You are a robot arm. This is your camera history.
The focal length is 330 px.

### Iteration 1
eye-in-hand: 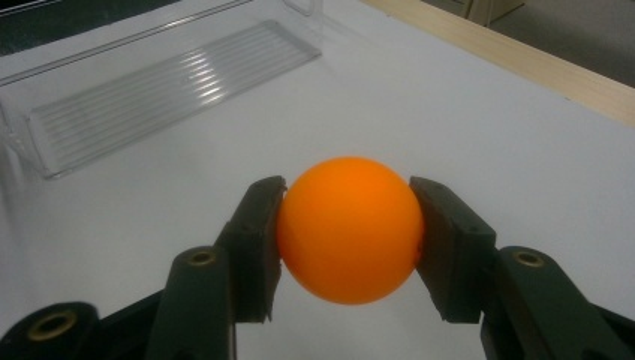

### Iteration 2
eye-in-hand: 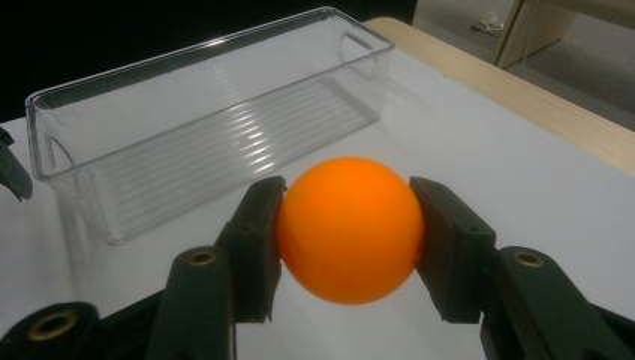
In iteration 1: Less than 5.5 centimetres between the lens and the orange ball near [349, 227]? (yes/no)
no
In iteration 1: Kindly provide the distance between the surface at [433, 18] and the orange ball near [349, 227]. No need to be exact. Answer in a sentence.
The surface at [433, 18] and the orange ball near [349, 227] are 42 centimetres apart.
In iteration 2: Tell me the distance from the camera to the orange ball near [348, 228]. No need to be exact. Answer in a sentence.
From the lens, the orange ball near [348, 228] is about 7 centimetres away.
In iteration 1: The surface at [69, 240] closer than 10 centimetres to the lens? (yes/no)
no
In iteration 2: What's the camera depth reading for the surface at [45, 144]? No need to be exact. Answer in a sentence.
From the lens, the surface at [45, 144] is about 21 centimetres away.
